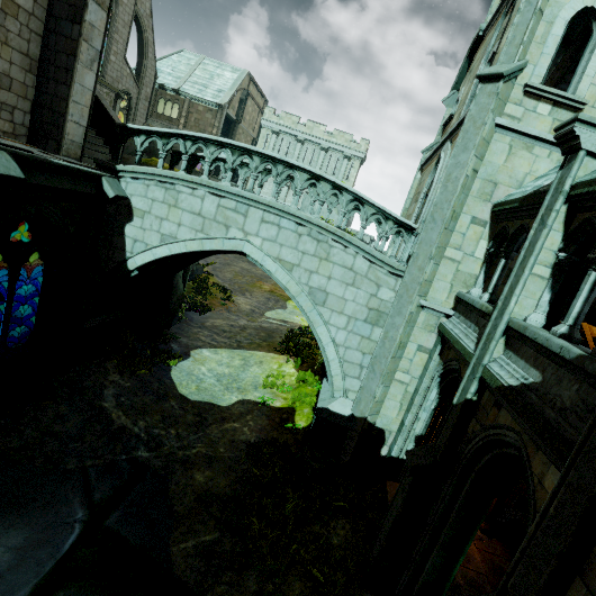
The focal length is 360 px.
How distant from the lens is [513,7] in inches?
384

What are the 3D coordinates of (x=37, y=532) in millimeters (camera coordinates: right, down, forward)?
(-4889, 4438, 7042)

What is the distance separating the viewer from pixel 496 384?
5567 mm

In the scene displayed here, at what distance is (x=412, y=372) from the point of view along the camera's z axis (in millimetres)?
9917

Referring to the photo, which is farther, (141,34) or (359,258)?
(141,34)

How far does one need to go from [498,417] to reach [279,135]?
47.3 metres

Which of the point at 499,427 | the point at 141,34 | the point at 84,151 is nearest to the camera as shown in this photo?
the point at 499,427

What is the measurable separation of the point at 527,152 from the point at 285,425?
33.7ft

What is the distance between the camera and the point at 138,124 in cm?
3858

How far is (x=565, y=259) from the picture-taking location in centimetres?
565

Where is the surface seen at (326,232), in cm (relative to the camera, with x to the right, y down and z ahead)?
(82, -179, 987)

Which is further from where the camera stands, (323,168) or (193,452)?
(323,168)

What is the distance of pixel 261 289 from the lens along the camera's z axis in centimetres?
2986

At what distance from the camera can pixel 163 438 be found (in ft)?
33.7

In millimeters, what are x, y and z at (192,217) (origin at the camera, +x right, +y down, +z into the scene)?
(-2959, -2279, 10502)

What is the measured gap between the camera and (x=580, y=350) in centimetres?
431

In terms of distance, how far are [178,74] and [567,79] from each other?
150ft

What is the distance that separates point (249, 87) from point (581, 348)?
54.0 metres

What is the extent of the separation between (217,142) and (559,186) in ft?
27.2

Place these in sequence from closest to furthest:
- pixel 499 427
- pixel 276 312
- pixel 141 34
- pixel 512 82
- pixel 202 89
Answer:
pixel 499 427
pixel 512 82
pixel 276 312
pixel 141 34
pixel 202 89

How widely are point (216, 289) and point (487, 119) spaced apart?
19.6m

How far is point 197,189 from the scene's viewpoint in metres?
10.3

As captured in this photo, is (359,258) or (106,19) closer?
(359,258)
